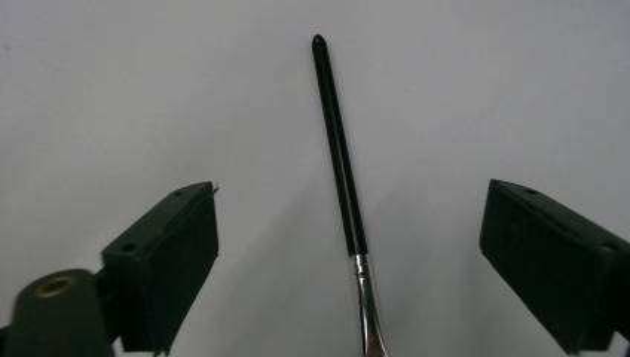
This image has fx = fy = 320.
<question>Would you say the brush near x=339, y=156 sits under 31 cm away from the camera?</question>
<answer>Yes</answer>
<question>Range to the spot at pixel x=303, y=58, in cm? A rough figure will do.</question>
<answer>~15 cm</answer>
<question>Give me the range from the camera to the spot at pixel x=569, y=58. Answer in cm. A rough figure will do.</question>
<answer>~13 cm</answer>
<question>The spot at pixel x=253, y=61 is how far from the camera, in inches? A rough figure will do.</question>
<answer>~6 in</answer>
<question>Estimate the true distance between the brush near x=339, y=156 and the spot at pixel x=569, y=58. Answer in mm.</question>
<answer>~105 mm</answer>
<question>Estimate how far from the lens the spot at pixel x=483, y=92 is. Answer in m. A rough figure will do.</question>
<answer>~0.13 m</answer>
